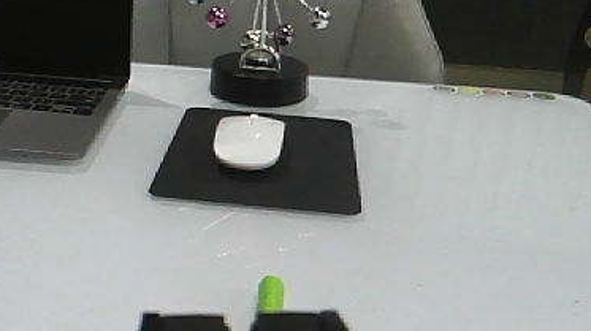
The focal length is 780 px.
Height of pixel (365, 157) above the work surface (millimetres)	0
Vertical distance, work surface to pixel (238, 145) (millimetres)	22
